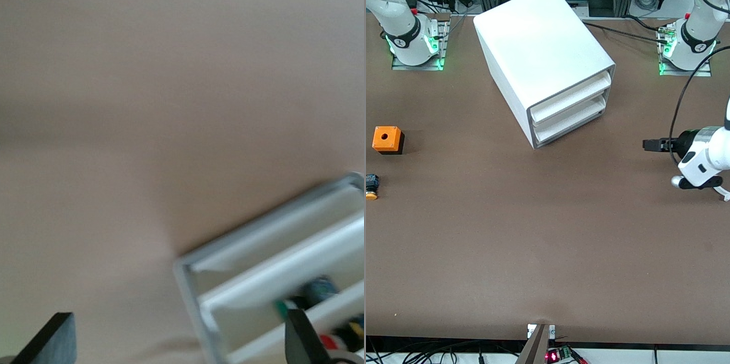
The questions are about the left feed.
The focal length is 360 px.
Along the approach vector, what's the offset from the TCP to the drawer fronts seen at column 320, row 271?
About 287 mm.
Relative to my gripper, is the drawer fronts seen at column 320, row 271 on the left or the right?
Right.
